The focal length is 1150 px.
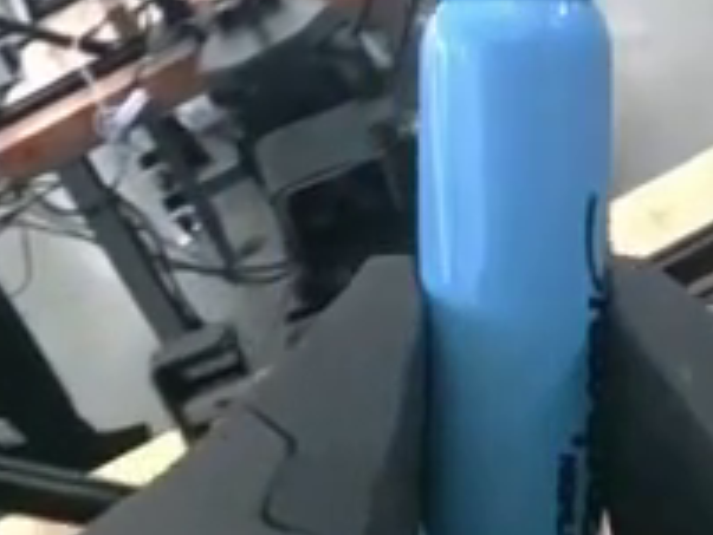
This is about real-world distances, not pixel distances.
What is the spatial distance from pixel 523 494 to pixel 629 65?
315.0 cm

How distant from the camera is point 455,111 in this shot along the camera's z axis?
95 millimetres

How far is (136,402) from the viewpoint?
253.0 centimetres

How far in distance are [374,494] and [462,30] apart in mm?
44

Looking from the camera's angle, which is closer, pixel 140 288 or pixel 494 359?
pixel 494 359

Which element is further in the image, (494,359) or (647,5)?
(647,5)

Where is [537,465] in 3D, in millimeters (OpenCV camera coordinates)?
(15, 16, 97)

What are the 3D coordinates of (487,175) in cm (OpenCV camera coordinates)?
(1.1, -0.8, 9.4)

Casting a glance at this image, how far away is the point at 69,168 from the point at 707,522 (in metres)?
1.810

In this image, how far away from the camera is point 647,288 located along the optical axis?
96 mm

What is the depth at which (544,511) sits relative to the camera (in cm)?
9.8

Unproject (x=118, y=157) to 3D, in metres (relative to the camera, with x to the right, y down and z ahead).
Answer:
(-0.375, -0.177, 1.837)

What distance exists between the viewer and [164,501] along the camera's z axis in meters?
0.065

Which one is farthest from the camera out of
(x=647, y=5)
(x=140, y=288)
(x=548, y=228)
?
(x=647, y=5)

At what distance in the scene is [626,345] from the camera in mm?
90

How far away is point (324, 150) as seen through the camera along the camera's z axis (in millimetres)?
442

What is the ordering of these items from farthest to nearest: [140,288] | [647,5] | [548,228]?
[647,5], [140,288], [548,228]

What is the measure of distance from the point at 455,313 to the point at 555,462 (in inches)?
0.59

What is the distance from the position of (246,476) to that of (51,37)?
199.5 cm

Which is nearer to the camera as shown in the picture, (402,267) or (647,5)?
(402,267)

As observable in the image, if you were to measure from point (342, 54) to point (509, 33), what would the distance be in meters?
0.400

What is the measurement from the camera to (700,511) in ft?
0.258

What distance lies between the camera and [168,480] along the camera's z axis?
0.067 m
